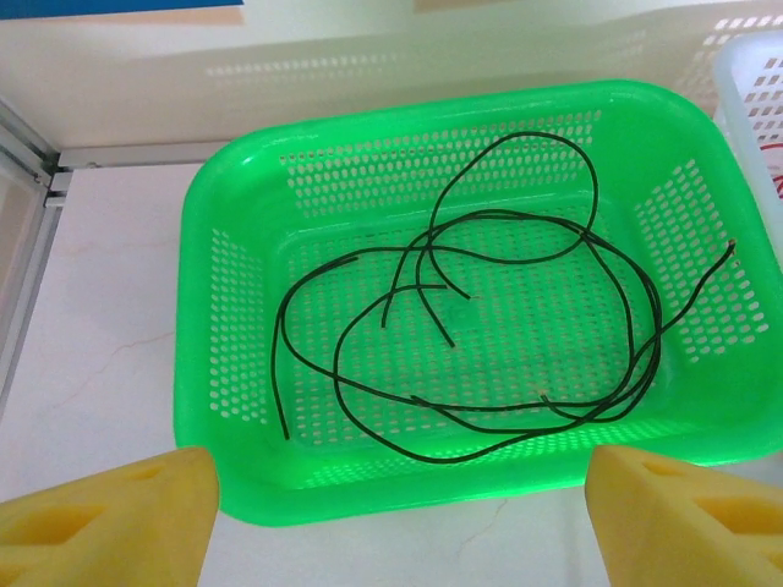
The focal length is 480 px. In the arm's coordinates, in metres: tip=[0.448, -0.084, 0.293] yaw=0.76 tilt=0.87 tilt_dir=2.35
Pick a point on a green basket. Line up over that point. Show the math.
Green basket: at (367, 489)
Going straight down, the gripper lands at: (410, 495)
Gap right in the picture ≈ -0.023 m
Gap up in the picture ≈ 0.003 m
Picture right, in the arm's axes = (cos(yaw), sin(yaw)) = (cos(0.76), sin(0.76)) = (0.725, 0.689)
Picture up, in the arm's axes = (-sin(yaw), cos(yaw)) = (-0.689, 0.725)
Move = gap right × picture right + gap up × picture up = -0.023 × (0.725, 0.689) + 0.003 × (-0.689, 0.725) = (-0.019, -0.014) m
Target = tip + move = (0.448, -0.084) + (-0.019, -0.014) = (0.429, -0.098) m
Length of the move = √((-0.019)² + (-0.014)²) = 0.024 m
Lined up already (within 0.02 m)? 0.024 ≥ 0.02, so no
